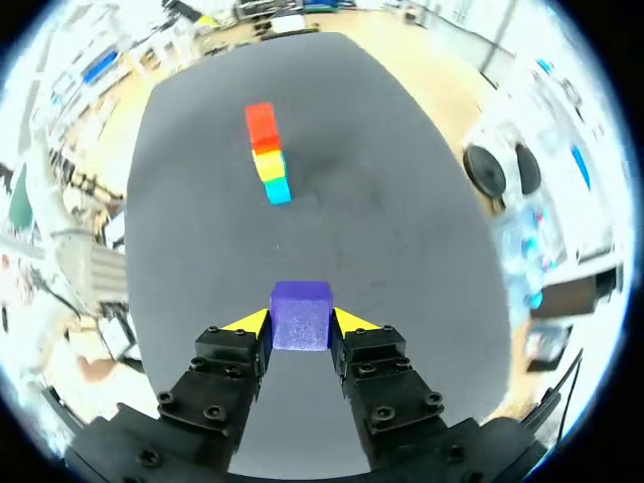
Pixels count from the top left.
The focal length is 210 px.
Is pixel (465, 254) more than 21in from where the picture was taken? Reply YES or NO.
NO.

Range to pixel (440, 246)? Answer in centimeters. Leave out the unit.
28.7

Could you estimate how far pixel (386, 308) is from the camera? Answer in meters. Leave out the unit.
0.269

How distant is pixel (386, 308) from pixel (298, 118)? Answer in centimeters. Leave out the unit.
35.7

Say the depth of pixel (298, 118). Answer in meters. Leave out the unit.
0.357

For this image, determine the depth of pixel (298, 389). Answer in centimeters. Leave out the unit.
24.3

